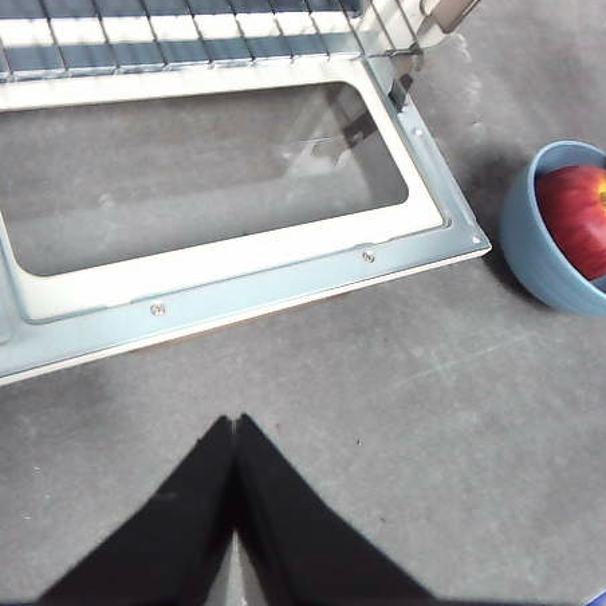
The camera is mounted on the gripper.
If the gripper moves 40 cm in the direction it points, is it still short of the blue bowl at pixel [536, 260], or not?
no
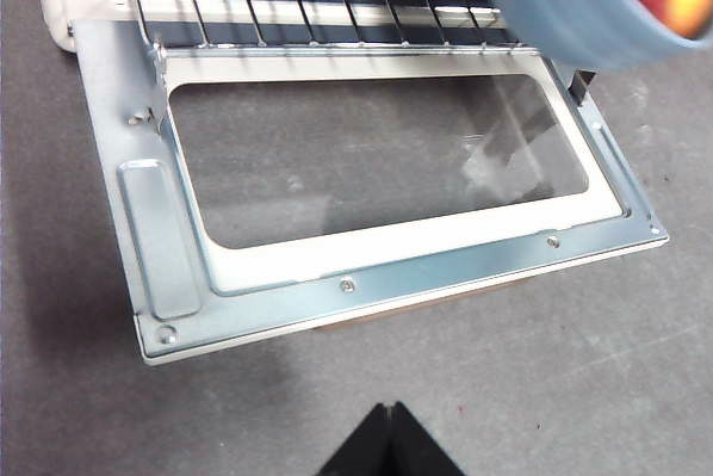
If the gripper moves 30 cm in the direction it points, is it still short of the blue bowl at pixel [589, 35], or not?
no
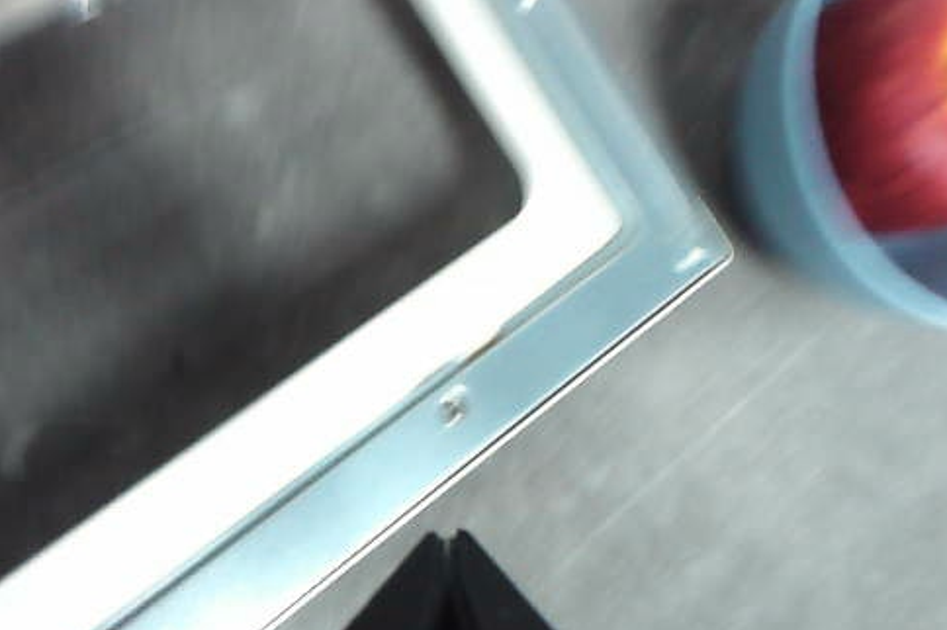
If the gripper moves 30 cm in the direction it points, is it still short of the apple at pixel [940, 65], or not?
no
